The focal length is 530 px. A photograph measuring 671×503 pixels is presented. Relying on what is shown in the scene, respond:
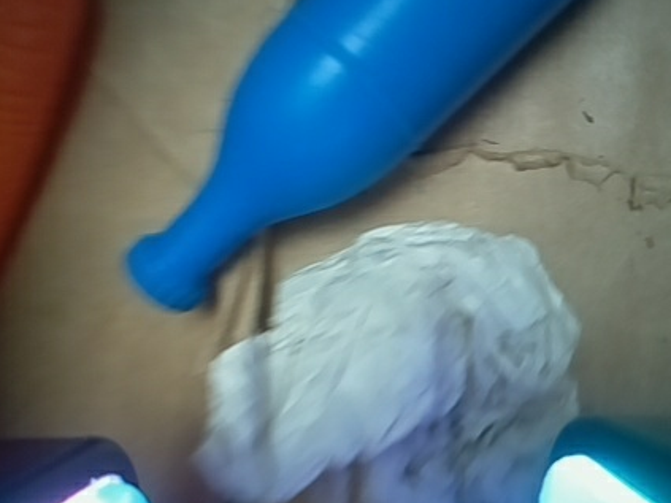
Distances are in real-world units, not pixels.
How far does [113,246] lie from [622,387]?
11.9 centimetres

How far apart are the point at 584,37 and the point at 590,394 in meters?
0.074

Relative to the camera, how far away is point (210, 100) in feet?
0.384

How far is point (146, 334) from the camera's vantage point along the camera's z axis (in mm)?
121

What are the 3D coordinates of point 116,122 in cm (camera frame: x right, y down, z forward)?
(-5.1, -3.0, 12.2)

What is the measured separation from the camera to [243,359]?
0.078m

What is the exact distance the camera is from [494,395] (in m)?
0.084

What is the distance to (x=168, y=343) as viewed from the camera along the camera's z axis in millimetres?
119

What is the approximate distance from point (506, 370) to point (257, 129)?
0.058 m

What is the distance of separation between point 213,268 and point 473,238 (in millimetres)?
50

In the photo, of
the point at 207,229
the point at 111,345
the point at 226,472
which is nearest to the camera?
the point at 226,472

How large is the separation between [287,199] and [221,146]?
0.016 meters

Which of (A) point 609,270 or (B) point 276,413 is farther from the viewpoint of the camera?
(A) point 609,270

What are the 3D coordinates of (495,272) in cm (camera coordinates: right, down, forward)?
(2.7, 0.3, 8.8)

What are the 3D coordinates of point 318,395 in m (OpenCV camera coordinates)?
(-0.002, 0.021, 0.074)

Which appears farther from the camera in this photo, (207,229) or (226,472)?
(207,229)

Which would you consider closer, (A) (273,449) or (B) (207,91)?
(A) (273,449)

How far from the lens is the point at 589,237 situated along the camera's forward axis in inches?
4.29

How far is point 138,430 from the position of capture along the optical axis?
0.122m

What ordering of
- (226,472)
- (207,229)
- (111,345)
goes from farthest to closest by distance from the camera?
1. (111,345)
2. (207,229)
3. (226,472)

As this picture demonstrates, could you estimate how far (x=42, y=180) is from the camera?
0.412ft

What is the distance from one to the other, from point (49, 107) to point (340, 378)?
3.68 inches

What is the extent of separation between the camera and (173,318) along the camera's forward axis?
0.118m
